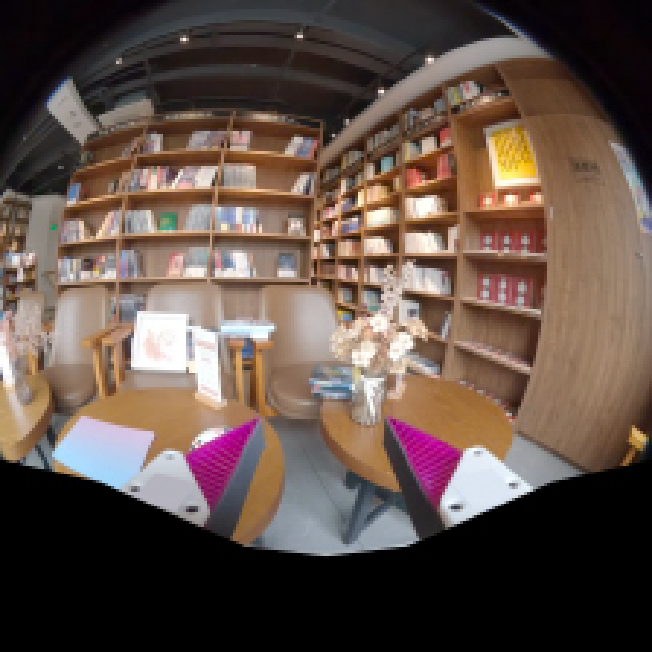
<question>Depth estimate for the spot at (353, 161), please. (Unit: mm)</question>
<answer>3403</answer>
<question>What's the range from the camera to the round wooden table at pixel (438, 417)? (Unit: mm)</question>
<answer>650</answer>
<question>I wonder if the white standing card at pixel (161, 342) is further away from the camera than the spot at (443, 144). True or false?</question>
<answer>False.</answer>
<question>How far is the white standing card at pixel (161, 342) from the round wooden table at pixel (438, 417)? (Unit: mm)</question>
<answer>1176</answer>
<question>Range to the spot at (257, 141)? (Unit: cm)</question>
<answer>197.4</answer>
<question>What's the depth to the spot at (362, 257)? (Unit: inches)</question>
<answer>130.0</answer>
